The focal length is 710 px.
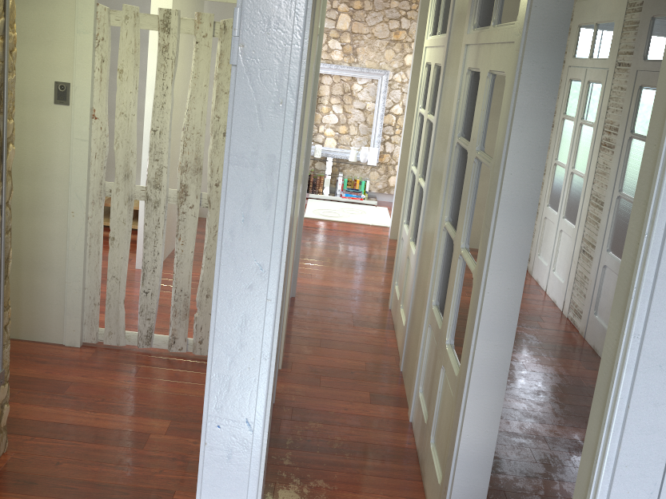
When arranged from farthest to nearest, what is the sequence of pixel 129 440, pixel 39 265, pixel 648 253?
pixel 39 265 → pixel 129 440 → pixel 648 253

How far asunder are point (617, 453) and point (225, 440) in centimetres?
78

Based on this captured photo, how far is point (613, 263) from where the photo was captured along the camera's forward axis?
5203 mm

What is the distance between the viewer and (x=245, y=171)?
1293 millimetres

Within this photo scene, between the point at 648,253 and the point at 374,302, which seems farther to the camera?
the point at 374,302

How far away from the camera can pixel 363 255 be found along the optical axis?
23.6 feet

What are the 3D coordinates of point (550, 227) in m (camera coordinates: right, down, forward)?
(2.07, -0.22, 6.76)

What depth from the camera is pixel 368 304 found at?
19.1 feet

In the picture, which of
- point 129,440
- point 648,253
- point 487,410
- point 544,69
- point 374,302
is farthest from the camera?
point 374,302

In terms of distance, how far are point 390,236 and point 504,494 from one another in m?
4.63

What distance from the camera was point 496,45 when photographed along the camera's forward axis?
9.29 feet

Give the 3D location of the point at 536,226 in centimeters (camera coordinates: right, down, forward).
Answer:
(204, -24, 714)

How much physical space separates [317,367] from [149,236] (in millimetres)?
1339

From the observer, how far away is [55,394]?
12.7ft

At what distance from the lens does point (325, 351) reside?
15.9 ft

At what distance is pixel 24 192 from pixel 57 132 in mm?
426

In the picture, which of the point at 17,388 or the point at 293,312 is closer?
the point at 17,388

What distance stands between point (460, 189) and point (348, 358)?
5.19ft

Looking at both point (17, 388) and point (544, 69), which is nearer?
point (544, 69)

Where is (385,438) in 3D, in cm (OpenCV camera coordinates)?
(28, 100, 386)

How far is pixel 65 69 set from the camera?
4.01 metres

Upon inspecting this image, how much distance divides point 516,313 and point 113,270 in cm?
267

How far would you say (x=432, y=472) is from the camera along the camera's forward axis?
3277mm
